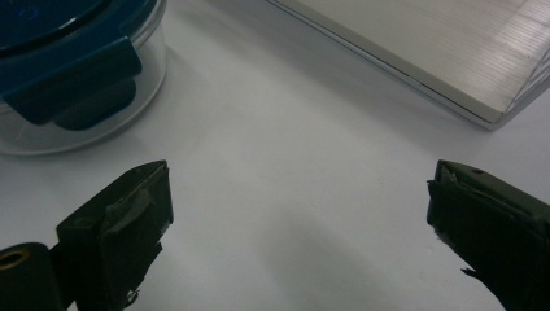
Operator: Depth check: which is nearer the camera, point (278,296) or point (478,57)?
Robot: point (278,296)
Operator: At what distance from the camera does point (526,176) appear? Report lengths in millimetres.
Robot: 165
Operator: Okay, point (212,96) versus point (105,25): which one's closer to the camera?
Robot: point (105,25)
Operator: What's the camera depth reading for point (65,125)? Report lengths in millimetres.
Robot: 168
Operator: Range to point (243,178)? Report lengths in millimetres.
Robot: 162
